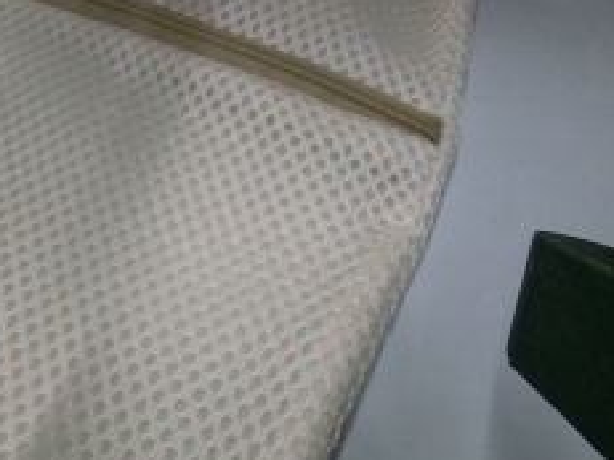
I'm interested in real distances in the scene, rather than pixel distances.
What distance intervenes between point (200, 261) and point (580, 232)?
0.096 metres

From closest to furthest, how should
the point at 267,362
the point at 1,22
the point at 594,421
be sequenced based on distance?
the point at 594,421, the point at 267,362, the point at 1,22

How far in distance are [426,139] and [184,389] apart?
0.090 m

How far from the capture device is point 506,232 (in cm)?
15.5

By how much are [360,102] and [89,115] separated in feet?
0.234

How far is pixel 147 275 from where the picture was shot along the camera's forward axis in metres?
0.128

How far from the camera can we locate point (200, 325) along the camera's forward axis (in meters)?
0.123

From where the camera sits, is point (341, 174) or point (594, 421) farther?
point (341, 174)

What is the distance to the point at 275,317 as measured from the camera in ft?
0.414

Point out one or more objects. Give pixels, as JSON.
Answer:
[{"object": "mesh", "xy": [152, 280]}]

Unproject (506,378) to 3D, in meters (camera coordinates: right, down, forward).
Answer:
(0.043, 0.033, 0.134)

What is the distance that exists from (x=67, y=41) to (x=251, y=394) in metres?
0.110

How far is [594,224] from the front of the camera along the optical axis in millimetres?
160

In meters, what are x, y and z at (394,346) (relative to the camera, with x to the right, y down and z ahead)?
(0.019, 0.026, 0.132)

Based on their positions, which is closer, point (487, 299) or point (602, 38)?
point (487, 299)

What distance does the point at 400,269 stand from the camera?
0.450ft

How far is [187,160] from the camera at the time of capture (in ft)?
0.474

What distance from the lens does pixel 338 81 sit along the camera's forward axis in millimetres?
159
